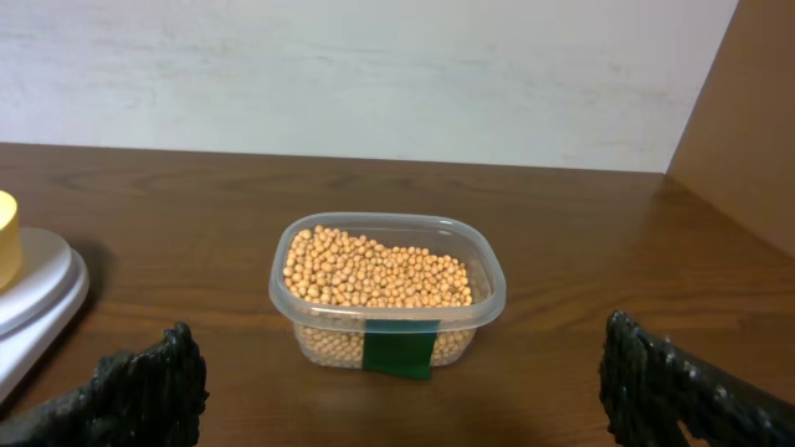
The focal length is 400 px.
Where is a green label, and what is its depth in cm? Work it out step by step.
Location: (399, 353)
Opposite edges: (364, 344), (432, 350)
Size in pixels = √((432 - 364)² + (350 - 344)²) = 68 px
Physical size ≈ 4.5 cm
Depth = focal length · physical size / size in pixels = 400 · 4.5 / 68 = 26.5 cm
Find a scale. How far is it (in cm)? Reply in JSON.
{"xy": [42, 267], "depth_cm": 29.3}
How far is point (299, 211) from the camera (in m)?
0.464
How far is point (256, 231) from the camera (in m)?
0.422
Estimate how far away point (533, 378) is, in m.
0.294
